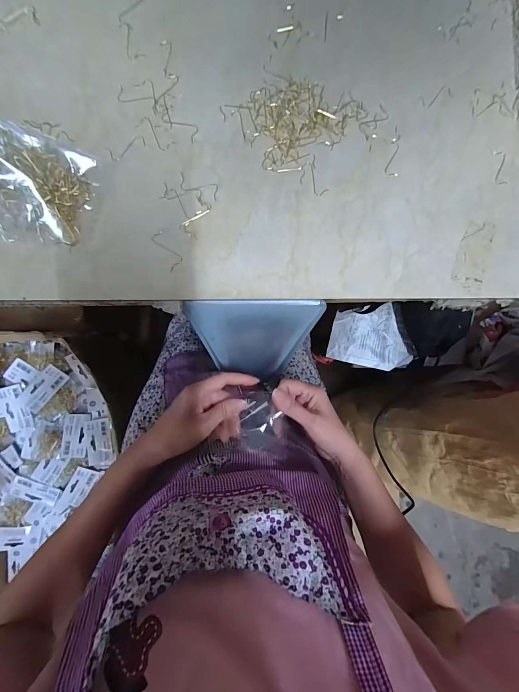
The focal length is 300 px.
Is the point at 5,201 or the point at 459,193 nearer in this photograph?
the point at 5,201

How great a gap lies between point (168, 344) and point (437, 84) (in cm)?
50.9

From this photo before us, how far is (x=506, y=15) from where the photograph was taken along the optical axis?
33.3 cm

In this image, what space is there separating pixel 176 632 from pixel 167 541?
48mm

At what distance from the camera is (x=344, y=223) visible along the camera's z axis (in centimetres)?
30.8

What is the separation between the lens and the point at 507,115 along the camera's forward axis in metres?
0.328

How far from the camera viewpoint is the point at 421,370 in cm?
69.8

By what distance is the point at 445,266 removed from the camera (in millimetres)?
320

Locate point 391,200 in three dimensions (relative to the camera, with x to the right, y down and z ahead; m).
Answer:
(0.139, -0.153, 0.315)

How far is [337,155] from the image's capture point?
31.0 centimetres

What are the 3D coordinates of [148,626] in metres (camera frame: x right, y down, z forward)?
(-0.068, 0.170, 0.182)

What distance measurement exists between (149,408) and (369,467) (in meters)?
0.320

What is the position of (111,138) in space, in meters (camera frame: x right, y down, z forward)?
(-0.142, -0.200, 0.288)

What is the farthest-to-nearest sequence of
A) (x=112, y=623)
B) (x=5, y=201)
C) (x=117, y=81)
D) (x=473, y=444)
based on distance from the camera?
(x=473, y=444), (x=117, y=81), (x=5, y=201), (x=112, y=623)

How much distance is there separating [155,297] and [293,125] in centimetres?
22.5

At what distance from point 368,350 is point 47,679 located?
1.853 feet

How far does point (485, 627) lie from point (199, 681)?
217 mm

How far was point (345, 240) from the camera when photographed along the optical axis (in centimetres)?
30.8

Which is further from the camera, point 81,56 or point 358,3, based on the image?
point 358,3

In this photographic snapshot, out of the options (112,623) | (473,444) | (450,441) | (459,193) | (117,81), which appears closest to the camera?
(112,623)

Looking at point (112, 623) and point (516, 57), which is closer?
point (112, 623)

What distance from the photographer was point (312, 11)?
0.311m

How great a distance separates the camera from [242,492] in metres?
0.269
